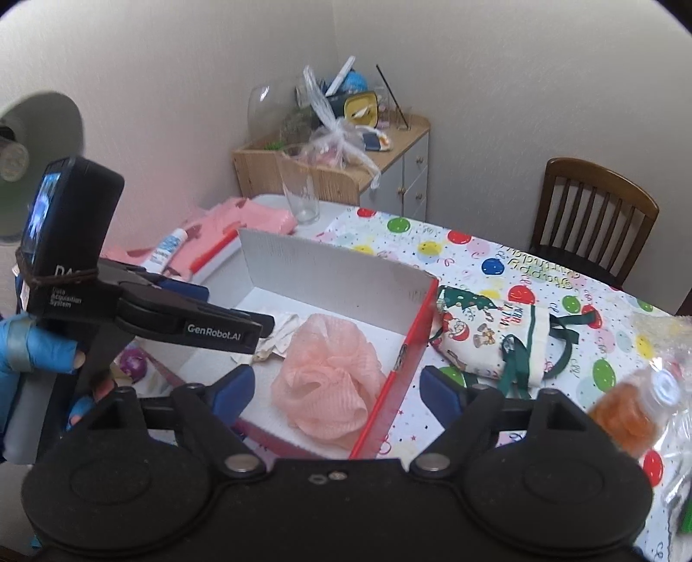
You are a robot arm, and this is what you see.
Q: what is distance of the box at <329, 268> to the camera
A: Approximately 383 mm.
Q: Which would the camera see as farther away: the balloon-patterned tablecloth at <476, 255> or the surface at <601, 322>?
A: The balloon-patterned tablecloth at <476, 255>.
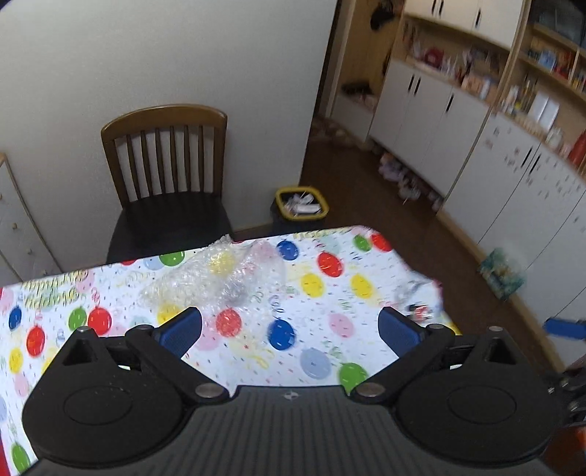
Q: what is distance of the surface at <474, 284> to the camera
A: Approximately 1465 mm.
Q: Which would the camera see as farther away: the yellow-rimmed bin at <300, 203> or the surface at <462, 145>?
A: The surface at <462, 145>.
